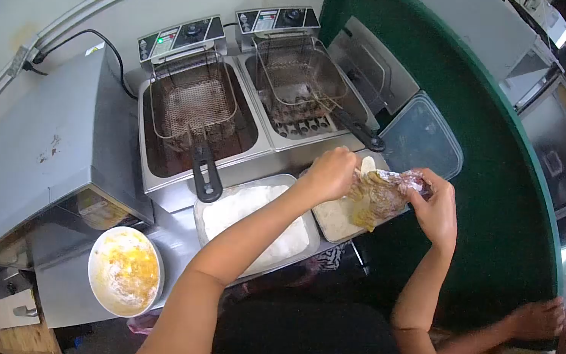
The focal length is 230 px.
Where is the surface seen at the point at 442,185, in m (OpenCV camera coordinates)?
(0.217, 0.007, 0.265)

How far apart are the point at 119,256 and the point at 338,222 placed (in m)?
0.552

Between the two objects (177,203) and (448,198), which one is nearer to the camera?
(448,198)

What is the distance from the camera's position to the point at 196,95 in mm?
554

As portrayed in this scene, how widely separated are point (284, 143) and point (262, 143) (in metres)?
0.044

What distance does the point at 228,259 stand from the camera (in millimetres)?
284

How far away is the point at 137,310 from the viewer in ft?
1.254

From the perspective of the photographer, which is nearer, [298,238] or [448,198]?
[448,198]

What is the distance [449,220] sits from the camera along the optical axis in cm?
25.7

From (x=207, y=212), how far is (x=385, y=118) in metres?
0.522

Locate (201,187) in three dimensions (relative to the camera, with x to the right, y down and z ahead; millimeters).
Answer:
(-105, 12, 287)

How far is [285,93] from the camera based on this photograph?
2.137 feet

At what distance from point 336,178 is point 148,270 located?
46.3 cm

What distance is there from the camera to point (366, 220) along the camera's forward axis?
47.2 cm

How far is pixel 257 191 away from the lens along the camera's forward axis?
1.819 feet

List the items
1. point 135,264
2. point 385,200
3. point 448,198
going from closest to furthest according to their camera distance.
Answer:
point 448,198 < point 385,200 < point 135,264

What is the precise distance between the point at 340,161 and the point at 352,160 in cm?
2.3

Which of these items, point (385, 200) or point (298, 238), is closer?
point (385, 200)

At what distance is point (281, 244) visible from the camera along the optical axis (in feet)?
1.699

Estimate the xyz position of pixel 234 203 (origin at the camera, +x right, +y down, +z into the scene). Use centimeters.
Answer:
(-11.6, 6.2, 54.7)

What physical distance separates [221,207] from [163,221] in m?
0.153

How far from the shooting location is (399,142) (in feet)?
1.825

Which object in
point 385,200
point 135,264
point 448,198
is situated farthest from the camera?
point 135,264
